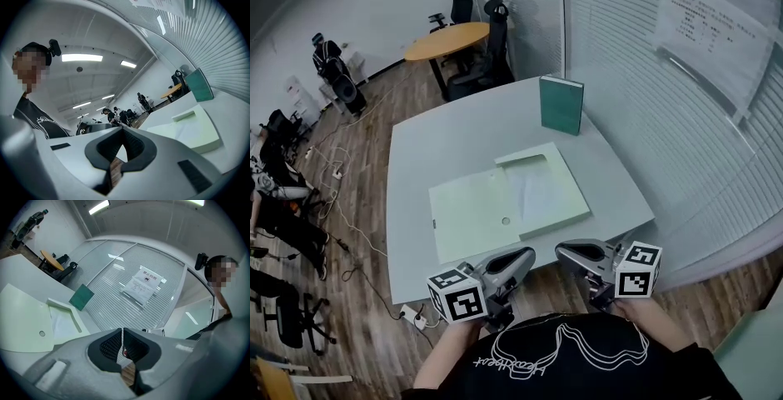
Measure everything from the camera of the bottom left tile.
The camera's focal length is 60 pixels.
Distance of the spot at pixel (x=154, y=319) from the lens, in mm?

588 mm

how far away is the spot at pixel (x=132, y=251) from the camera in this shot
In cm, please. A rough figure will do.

99 cm

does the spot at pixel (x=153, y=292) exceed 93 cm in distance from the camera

nope

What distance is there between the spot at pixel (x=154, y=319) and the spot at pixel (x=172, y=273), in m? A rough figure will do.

0.76 m

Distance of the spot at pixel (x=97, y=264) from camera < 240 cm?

yep

